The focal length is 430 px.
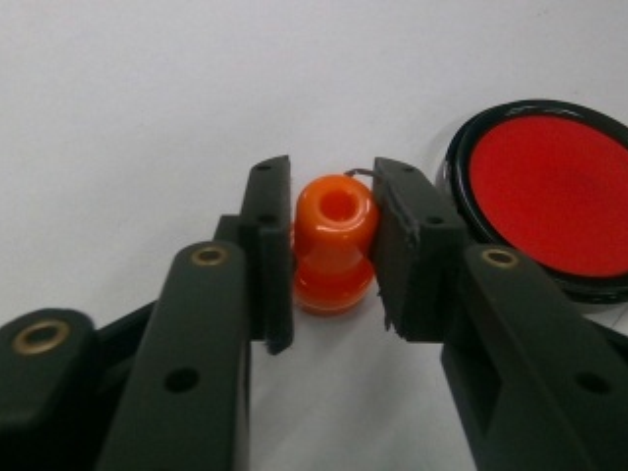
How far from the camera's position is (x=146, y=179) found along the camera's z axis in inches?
5.23

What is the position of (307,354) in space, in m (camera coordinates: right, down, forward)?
(-0.002, 0.031, 0.111)

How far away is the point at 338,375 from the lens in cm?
10.9

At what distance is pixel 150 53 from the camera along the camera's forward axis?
0.159m

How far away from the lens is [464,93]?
157 mm

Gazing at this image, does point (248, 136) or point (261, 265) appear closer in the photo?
point (261, 265)

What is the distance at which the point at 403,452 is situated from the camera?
0.332 feet

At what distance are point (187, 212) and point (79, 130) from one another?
0.168ft

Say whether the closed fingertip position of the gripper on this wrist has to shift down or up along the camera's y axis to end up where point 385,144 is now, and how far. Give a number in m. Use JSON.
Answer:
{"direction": "up", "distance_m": 0.026}

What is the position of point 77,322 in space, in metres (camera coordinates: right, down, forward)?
(-0.034, 0.013, 0.060)

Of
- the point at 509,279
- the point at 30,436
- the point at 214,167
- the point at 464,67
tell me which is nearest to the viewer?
the point at 30,436

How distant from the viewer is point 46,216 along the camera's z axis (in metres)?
0.125

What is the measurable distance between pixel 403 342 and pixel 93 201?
0.100m

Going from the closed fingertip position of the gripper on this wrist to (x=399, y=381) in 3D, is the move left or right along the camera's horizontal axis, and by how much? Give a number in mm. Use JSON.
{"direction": "right", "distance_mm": 20}

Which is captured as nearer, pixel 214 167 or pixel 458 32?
pixel 214 167

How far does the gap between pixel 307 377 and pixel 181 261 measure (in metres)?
0.052

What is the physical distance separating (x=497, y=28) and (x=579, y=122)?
0.063 m

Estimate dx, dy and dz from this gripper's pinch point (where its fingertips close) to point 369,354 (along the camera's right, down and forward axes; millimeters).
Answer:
(13, 36, 4)

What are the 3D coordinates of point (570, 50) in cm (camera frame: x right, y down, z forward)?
(10.1, -7.4, 17.0)

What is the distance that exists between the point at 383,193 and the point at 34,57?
0.146 metres

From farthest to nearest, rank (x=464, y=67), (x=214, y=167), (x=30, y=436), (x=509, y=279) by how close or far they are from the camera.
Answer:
1. (x=464, y=67)
2. (x=214, y=167)
3. (x=509, y=279)
4. (x=30, y=436)

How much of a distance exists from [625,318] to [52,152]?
0.590 feet

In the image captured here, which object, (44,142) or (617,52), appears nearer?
(44,142)

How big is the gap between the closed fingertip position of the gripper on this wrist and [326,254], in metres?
0.014

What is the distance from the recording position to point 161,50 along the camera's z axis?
0.526ft

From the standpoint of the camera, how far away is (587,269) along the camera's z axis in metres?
0.113

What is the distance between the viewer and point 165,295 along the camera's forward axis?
0.065 meters
